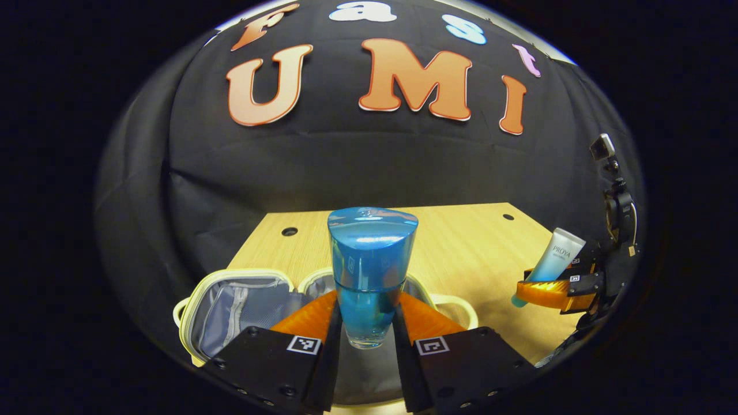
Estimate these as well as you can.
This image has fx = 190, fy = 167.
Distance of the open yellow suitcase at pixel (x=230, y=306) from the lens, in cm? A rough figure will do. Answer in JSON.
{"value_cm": 24}
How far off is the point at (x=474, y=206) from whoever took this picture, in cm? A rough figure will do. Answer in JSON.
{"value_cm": 75}
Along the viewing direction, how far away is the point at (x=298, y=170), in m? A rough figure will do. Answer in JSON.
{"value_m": 0.56}
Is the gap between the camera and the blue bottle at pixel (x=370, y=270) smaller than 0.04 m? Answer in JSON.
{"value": false}
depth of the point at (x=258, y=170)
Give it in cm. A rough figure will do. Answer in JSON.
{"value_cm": 53}
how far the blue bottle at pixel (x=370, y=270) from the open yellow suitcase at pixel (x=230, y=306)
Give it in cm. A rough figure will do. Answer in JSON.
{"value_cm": 37}
